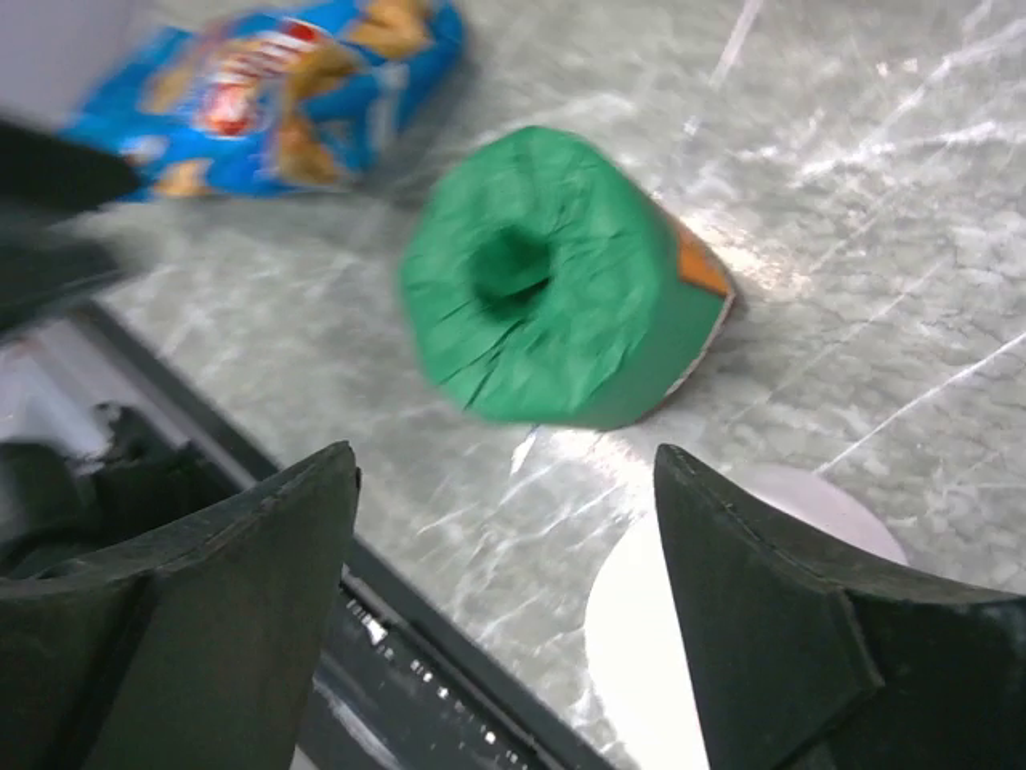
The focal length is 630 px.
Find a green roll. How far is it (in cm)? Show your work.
Position in the image: (565, 303)
Edge pixels: (456, 400), (640, 191)
Size in the image = sqrt((640 - 456)**2 + (400 - 191)**2) = 278 px
Physical size ~ 10.4 cm
Distance = focal length * physical size / size in the image = 630 * 10.4 / 278 = 23.6 cm
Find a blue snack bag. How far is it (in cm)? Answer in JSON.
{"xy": [265, 103], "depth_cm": 31.6}
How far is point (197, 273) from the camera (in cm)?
50.2
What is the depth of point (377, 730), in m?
0.407
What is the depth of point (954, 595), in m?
0.061
